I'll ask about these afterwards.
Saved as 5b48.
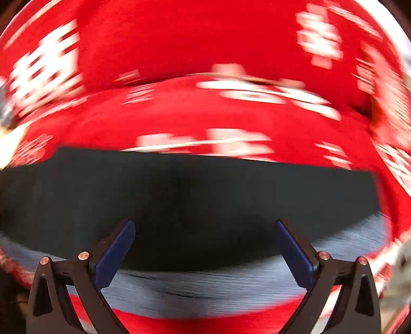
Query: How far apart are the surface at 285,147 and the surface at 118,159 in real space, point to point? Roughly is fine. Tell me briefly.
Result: It comes to 24 cm.
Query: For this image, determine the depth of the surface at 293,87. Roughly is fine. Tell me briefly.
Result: 39 cm, roughly.
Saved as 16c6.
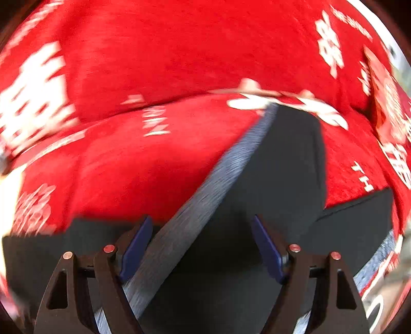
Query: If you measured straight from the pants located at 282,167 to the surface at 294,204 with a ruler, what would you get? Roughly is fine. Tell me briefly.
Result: approx 5 cm
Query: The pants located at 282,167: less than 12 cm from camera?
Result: no
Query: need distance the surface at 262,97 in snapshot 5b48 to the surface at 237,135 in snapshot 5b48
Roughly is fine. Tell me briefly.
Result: About 17 cm, straight-line.
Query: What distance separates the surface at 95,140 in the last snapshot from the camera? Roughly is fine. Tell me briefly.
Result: 29 cm.
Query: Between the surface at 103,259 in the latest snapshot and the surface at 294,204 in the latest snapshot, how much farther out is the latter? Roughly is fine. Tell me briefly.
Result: It's 10 cm farther away.
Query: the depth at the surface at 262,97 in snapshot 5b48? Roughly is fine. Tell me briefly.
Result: I'd estimate 34 cm.
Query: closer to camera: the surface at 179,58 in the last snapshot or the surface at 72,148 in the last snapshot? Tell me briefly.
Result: Looks like the surface at 179,58 in the last snapshot.
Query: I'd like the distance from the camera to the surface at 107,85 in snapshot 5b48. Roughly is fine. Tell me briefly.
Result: That's 36 cm.
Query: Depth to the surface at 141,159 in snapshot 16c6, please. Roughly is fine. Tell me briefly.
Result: Roughly 23 cm from the viewpoint.
